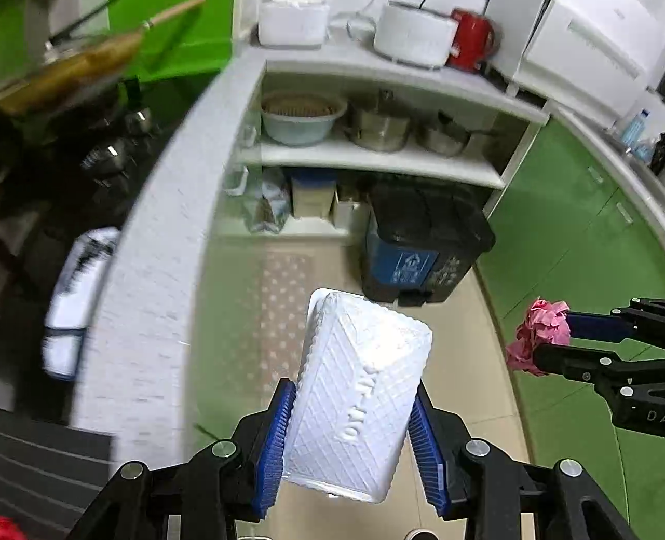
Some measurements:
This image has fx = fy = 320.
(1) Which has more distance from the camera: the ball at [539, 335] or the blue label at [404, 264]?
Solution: The blue label.
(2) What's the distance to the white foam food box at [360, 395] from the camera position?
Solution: Roughly 9 centimeters.
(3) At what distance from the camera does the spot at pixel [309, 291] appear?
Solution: Roughly 119 centimeters.
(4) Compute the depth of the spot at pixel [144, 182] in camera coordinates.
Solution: Roughly 31 centimeters.
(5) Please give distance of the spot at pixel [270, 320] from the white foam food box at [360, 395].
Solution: Roughly 103 centimeters.
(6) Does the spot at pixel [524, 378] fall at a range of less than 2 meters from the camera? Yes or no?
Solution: Yes.
